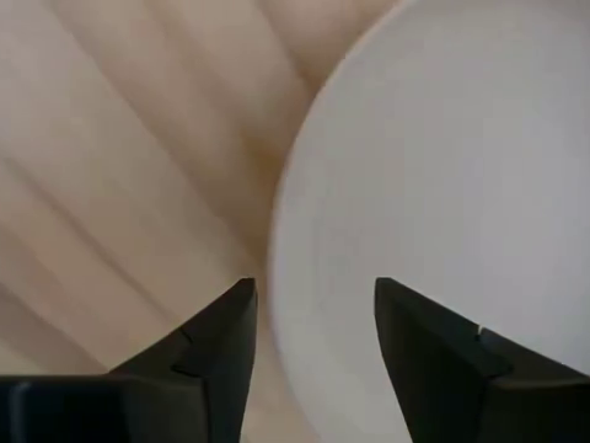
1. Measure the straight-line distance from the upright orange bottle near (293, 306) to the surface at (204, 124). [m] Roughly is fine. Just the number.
Can't see any upright orange bottle
